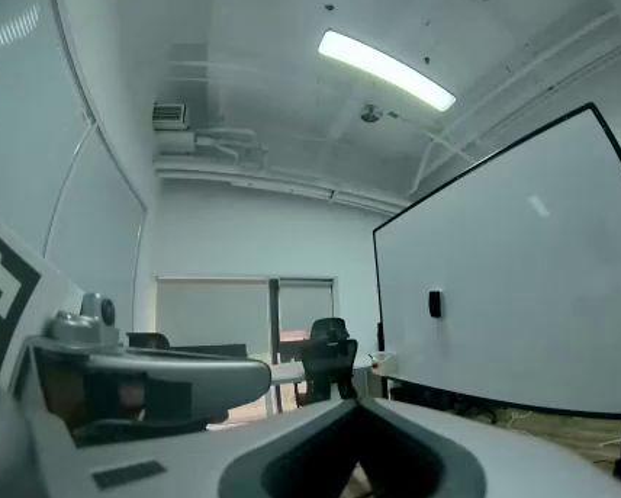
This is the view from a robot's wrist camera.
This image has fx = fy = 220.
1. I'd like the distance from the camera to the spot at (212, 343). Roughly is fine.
Estimated at 227 centimeters.
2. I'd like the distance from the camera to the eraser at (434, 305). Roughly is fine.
Estimated at 75 centimeters.
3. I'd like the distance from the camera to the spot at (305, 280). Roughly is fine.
Estimated at 275 centimeters.
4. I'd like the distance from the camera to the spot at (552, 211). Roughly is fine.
Estimated at 40 centimeters.
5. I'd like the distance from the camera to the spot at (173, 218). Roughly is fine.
Estimated at 256 centimeters.
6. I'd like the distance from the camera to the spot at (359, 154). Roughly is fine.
Estimated at 295 centimeters.
